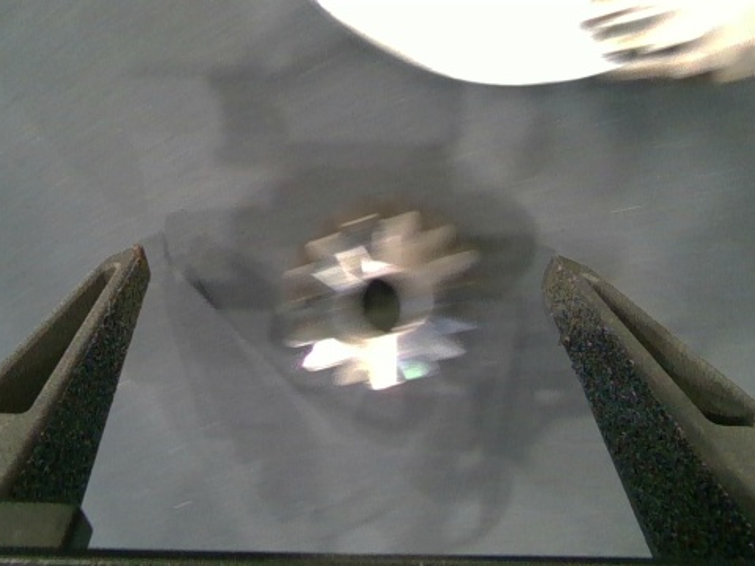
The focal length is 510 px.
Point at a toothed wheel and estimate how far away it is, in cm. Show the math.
Location: (360, 315)
Edge pixels: (374, 387), (382, 219)
Size in pixels = sqrt((382 - 374)**2 + (387 - 219)**2) = 168 px
Physical size ~ 4.3 cm
Distance = focal length * physical size / size in pixels = 510 * 4.3 / 168 = 13.1 cm
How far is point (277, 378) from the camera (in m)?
0.156
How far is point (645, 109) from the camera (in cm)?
12.9
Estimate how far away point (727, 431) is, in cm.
7.5
